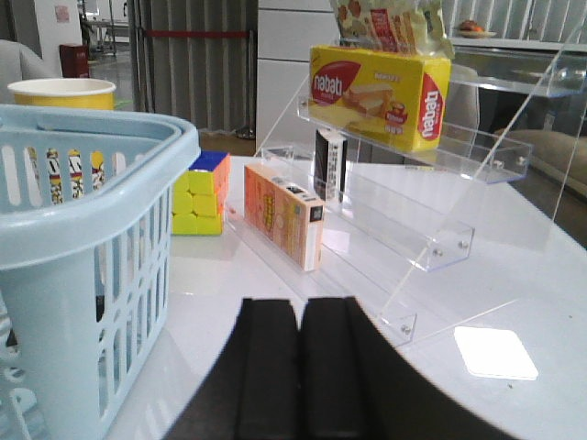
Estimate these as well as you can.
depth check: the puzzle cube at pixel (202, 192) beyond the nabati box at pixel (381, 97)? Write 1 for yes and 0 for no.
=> 1
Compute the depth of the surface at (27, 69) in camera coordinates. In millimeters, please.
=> 1627mm, roughly.
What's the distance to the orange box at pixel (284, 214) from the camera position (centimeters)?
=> About 51.5cm.
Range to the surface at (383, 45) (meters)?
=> Approximately 0.526m.
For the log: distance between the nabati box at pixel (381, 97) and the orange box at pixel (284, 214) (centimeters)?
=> About 16.5cm, straight-line.
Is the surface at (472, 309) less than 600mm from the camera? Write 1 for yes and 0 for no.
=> 1
